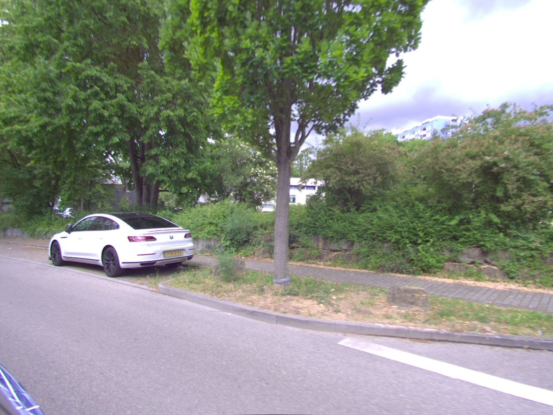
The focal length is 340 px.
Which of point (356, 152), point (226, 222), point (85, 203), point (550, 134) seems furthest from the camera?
point (85, 203)

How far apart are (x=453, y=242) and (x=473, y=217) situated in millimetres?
667

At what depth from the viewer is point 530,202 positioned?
6.20 meters

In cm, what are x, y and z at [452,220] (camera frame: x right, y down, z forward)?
(369, 26, 721)

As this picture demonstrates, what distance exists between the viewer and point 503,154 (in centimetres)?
617

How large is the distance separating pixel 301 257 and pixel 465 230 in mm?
3910

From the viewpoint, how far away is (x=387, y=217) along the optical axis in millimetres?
8067

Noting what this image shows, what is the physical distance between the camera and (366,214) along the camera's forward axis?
8716 millimetres

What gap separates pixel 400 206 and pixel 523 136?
2.81 meters

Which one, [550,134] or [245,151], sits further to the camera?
[245,151]

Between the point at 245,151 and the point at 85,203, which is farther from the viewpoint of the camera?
the point at 85,203

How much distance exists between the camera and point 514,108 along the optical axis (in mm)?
7249

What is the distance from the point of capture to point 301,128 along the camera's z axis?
613cm

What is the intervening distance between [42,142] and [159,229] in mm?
7942

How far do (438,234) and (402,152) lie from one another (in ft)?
9.09

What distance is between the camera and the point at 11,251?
13.3 metres

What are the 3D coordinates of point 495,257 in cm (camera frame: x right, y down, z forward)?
(413, 92, 649)

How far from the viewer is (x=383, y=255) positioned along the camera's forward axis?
25.6ft

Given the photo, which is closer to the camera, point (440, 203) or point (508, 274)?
point (508, 274)

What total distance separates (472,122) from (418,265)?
2.94 meters

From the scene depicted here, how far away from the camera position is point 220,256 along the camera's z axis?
10439 millimetres

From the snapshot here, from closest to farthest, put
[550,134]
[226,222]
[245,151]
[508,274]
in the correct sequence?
[508,274], [550,134], [226,222], [245,151]

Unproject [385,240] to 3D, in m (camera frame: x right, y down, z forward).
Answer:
(2.52, 0.76, 8.01)
